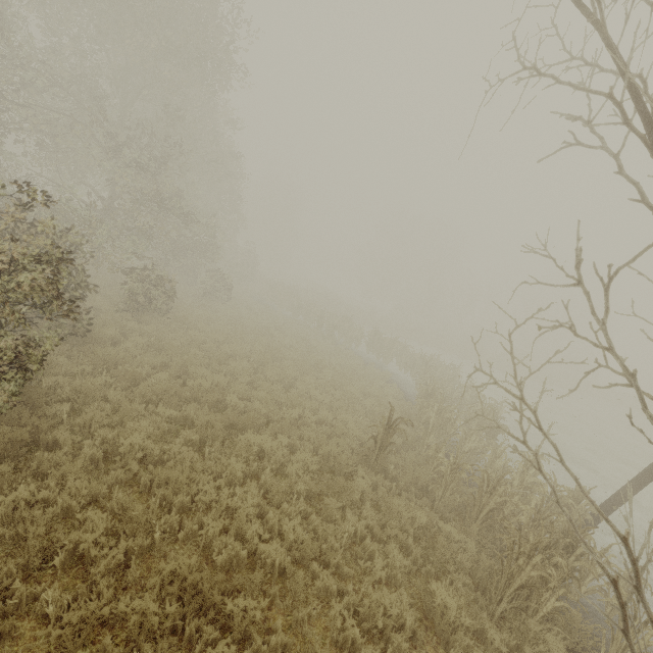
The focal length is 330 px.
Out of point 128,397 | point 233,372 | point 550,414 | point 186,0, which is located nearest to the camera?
point 128,397

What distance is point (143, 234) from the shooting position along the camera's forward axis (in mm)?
16422

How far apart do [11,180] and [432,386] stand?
73.0ft

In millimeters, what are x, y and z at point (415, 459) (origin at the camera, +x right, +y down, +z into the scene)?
(2519, 3756, 9211)

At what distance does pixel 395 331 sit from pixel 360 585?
1256 inches

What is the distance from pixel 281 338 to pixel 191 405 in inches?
343

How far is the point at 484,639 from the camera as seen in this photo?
5180 millimetres

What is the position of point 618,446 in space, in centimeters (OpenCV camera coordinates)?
(1928, 791, 2153)

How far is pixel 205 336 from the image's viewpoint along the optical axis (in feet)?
46.1

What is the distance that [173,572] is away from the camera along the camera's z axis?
15.1 feet

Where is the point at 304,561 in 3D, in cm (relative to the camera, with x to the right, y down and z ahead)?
(-37, 392, 545)

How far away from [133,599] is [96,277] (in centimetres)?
1718

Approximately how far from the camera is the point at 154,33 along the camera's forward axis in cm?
1516

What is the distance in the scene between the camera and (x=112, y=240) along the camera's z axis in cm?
1477

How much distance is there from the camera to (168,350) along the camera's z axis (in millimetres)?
11008

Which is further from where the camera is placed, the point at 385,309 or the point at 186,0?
the point at 385,309

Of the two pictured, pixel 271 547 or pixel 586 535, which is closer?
pixel 271 547

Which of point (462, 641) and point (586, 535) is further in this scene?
point (586, 535)

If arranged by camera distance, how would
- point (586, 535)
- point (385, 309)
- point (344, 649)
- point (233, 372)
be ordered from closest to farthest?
point (344, 649) → point (586, 535) → point (233, 372) → point (385, 309)
